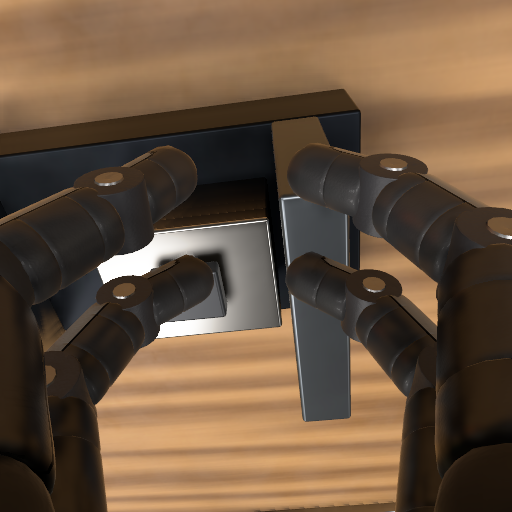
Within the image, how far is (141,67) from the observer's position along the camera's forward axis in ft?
0.854

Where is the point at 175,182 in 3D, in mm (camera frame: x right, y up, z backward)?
(-21, 19, -113)

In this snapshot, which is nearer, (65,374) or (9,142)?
(65,374)

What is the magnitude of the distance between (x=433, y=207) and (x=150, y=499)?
563mm

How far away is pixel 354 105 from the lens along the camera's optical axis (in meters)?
0.233

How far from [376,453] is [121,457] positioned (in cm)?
28.2

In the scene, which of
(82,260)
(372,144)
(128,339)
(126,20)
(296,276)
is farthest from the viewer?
(372,144)

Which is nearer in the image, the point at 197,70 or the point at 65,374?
the point at 65,374

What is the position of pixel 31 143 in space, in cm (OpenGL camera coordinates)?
(-12.9, 6.5, -25.1)

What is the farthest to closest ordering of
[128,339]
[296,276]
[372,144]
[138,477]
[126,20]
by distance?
[138,477] > [372,144] > [126,20] > [296,276] > [128,339]

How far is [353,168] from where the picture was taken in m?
0.108

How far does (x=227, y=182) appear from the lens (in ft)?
0.800

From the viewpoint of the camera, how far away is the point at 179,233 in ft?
0.682

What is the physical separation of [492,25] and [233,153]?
0.166 m

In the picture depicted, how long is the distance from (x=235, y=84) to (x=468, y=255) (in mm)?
223

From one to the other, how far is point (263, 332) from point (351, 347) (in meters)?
0.081

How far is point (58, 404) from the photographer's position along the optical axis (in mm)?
93

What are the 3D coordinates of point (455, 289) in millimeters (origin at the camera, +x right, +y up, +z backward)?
(32, -5, -71)

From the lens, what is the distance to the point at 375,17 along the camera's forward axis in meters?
0.246

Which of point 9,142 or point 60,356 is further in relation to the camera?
point 9,142

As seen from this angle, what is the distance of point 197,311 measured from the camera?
0.727ft

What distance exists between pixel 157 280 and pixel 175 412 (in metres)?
0.347

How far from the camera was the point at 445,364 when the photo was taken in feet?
0.199
